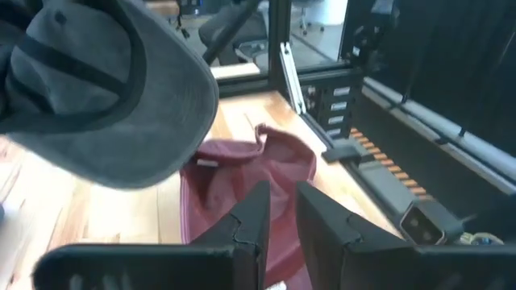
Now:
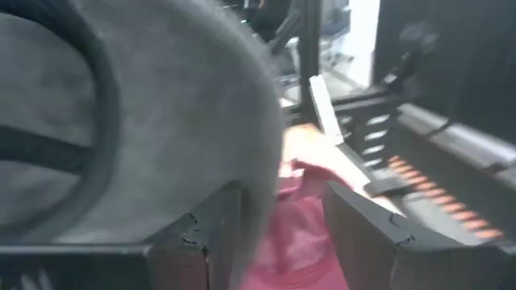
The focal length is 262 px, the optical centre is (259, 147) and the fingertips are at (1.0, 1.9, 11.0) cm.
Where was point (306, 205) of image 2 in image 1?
[270, 166]
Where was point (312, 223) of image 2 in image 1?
[274, 184]
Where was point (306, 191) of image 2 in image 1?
[270, 154]
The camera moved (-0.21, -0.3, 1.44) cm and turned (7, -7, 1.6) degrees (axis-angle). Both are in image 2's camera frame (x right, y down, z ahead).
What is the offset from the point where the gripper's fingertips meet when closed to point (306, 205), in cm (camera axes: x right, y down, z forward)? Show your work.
In image 1: (270, 166)
Lens distortion: small
Corrected for the turn = (270, 166) rotated by (-7, 7, -1.6) degrees = (304, 198)
Parallax in y = 198 − 205 = -7 px, too small to triangulate
Depth by eye ≈ 33.6 cm
Right of the camera = (x − centre x) × depth ÷ focal length = (306 − 259) × 33.6 ÷ 262 = 6.0 cm
Down from the camera = (y − centre y) × depth ÷ focal length = (205 − 147) × 33.6 ÷ 262 = 7.4 cm
From the fingertips = (right, down, depth) − fingertips = (6.0, 7.4, 33.6) − (1.0, 1.9, 11.0) = (5.0, 5.5, 22.6) cm
Between the fingers? no
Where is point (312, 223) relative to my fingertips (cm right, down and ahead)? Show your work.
In image 1: (274, 184)
Lens distortion: small
Corrected for the turn = (274, 184) rotated by (-7, 7, -1.6) degrees = (309, 217)
Parallax in y = 217 − 223 = -6 px, too small to triangulate
Depth by eye ≈ 31.4 cm
Right of the camera = (x − centre x) × depth ÷ focal length = (312 − 259) × 31.4 ÷ 262 = 6.4 cm
Down from the camera = (y − centre y) × depth ÷ focal length = (223 − 147) × 31.4 ÷ 262 = 9.1 cm
From the fingertips = (right, down, depth) − fingertips = (6.4, 9.1, 31.4) − (1.0, 1.9, 11.0) = (5.4, 7.2, 20.4) cm
Between the fingers? no
